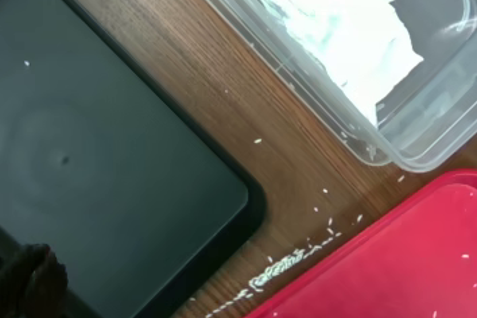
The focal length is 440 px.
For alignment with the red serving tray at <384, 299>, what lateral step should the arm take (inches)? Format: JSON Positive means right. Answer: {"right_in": 3.7}
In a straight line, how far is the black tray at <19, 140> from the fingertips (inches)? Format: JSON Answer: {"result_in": 11.5}
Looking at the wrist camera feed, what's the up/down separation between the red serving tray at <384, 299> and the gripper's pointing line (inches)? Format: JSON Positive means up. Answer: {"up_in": -8.9}
